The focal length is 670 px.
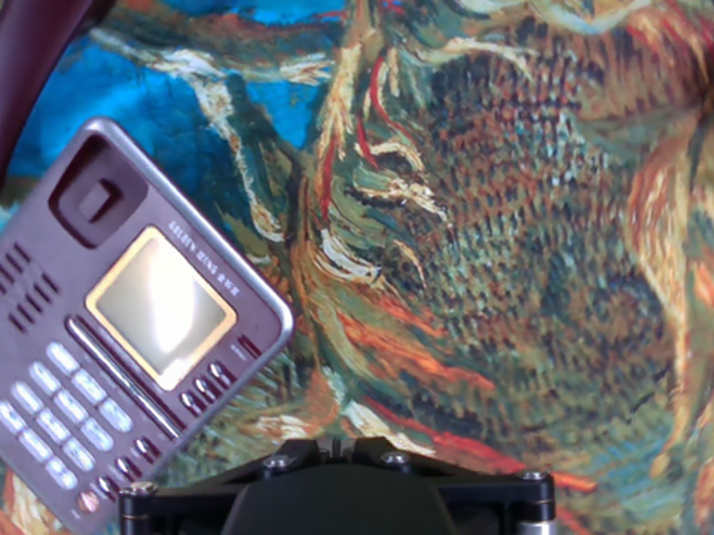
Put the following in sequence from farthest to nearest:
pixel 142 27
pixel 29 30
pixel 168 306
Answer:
pixel 142 27 → pixel 29 30 → pixel 168 306

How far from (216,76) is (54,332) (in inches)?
7.48

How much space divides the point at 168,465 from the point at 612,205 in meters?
0.331

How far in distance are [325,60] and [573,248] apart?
7.80 inches

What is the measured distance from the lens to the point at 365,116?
433 millimetres

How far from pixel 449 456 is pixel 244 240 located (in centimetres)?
19.3

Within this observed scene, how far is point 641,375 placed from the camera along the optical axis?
16.66 inches

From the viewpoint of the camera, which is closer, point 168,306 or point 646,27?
point 168,306

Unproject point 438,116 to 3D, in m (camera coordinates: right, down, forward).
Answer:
(0.052, -0.096, 0.431)

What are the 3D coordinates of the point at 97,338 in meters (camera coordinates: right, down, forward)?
(-0.153, 0.042, 0.393)

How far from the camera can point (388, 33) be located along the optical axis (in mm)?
432

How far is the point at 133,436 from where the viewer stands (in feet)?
1.303

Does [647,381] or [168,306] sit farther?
[647,381]

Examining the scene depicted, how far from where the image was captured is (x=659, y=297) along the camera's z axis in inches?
16.65

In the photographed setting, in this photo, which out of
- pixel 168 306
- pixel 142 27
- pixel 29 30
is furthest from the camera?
pixel 142 27

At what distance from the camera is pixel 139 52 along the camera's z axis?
44.0 cm

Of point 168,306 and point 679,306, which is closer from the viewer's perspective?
point 168,306

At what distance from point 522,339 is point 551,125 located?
136 millimetres

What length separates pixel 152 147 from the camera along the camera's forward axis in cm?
44.0

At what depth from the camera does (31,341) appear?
1.317 ft

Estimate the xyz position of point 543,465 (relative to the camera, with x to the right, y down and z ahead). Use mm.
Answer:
(118, 125, 427)

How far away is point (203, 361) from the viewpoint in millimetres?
382

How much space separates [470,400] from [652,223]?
0.158 meters
